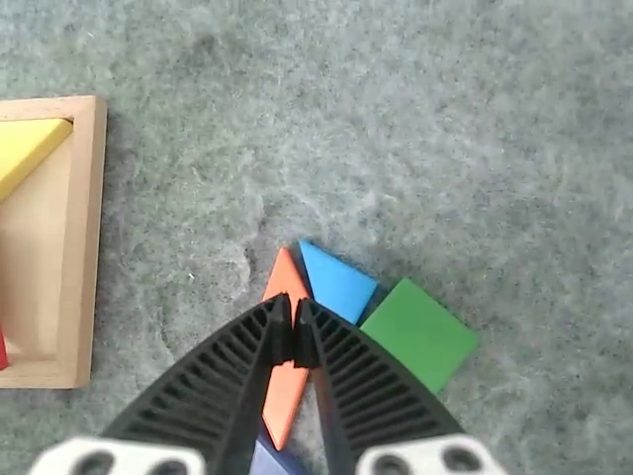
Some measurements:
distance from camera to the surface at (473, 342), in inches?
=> 6.3 inches
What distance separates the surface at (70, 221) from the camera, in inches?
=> 7.2 inches
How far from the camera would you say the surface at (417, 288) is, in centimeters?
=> 16.6 centimeters
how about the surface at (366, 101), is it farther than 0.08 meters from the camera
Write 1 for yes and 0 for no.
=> 1
